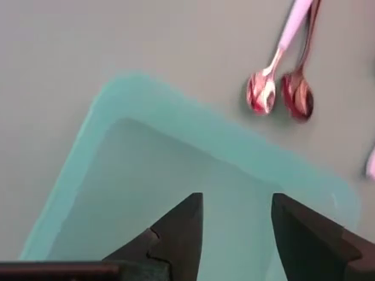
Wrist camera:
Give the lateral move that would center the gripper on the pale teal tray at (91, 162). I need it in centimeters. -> 9.2 cm left
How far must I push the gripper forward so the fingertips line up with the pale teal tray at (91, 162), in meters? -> About 0.077 m
